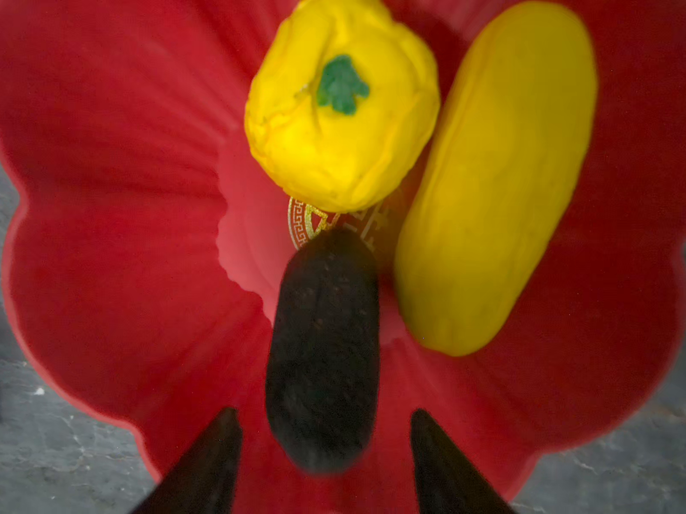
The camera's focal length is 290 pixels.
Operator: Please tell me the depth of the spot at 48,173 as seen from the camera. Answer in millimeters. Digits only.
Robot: 99
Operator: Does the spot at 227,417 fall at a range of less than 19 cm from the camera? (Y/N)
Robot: Y
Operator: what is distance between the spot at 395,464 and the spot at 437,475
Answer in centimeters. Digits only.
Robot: 8.2
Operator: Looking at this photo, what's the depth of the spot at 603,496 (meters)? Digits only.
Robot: 0.186
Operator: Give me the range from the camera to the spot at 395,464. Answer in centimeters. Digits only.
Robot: 14.3
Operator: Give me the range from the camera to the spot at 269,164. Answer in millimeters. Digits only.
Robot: 91
